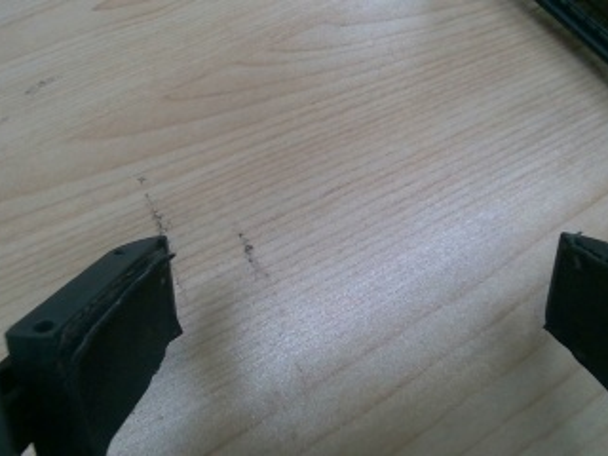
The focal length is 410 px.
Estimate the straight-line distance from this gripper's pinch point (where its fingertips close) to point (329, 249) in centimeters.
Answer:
0.8

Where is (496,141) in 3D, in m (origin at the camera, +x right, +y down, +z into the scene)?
(0.060, -0.027, 0.126)

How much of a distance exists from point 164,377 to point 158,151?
0.070 meters

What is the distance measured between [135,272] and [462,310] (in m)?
0.081

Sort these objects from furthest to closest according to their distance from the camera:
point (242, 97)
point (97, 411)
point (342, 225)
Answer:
point (242, 97)
point (342, 225)
point (97, 411)

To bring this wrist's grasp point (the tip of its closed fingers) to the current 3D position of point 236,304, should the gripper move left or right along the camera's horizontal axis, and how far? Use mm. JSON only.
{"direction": "left", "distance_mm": 32}

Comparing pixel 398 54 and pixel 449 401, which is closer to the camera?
pixel 449 401

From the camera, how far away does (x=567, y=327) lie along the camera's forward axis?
8.4cm

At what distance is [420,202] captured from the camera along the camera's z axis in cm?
12.1

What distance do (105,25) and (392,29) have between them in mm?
108

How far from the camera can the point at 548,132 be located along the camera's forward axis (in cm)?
12.6

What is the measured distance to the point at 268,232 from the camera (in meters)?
0.121

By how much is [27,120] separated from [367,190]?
0.390 ft

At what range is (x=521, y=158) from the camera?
0.123 metres

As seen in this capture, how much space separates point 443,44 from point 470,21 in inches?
0.59

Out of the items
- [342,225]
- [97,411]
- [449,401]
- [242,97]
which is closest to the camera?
[97,411]

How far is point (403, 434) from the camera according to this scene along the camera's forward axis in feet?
0.322

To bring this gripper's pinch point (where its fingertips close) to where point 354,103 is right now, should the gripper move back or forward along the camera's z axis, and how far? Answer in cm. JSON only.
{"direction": "forward", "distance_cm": 2.3}

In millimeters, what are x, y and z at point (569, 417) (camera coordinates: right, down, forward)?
(64, 46, 96)

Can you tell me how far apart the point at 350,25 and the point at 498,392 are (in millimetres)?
128

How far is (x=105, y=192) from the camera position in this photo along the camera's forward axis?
13.1 cm

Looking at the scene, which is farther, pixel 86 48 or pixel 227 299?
pixel 86 48

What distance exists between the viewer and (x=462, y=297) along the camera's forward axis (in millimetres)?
109

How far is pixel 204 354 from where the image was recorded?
10.9 cm

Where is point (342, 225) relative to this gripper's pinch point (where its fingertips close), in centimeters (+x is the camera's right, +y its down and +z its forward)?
(-0.2, -0.8, 0.7)

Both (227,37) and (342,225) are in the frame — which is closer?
(342,225)

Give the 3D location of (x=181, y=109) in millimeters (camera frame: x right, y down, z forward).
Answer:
(-41, -40, 141)
